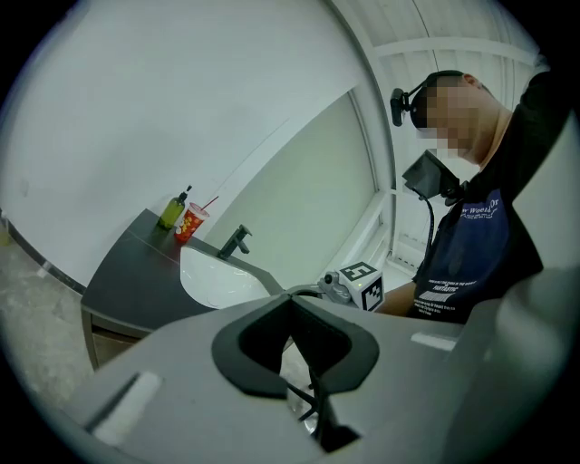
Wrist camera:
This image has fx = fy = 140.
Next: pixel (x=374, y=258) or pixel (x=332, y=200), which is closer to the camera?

Pixel (x=332, y=200).

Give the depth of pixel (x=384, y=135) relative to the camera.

Approx. 1.194 m.

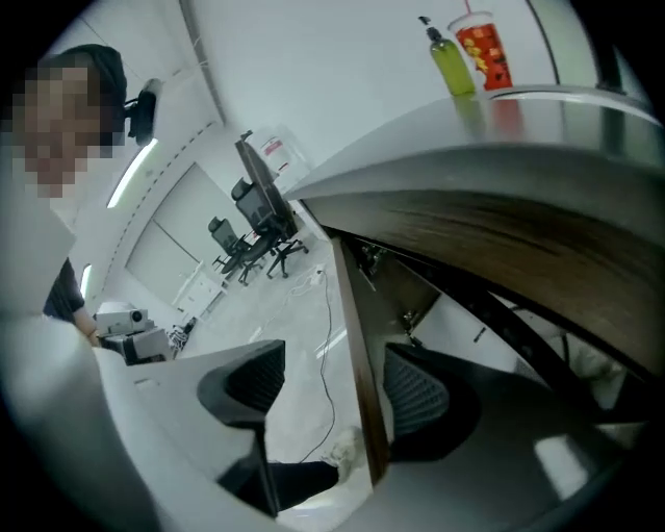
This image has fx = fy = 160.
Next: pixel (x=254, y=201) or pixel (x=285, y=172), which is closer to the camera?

Pixel (x=285, y=172).

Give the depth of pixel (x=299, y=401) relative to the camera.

Approx. 0.696 m.

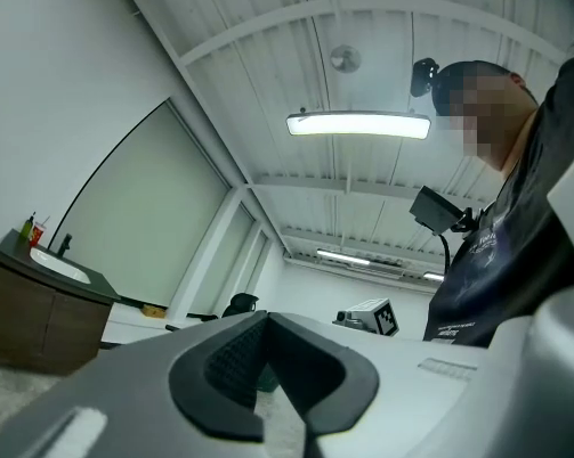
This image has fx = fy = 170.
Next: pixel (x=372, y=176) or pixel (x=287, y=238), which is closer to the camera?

Pixel (x=372, y=176).

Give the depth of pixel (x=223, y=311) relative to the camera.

Approx. 2.650 m.

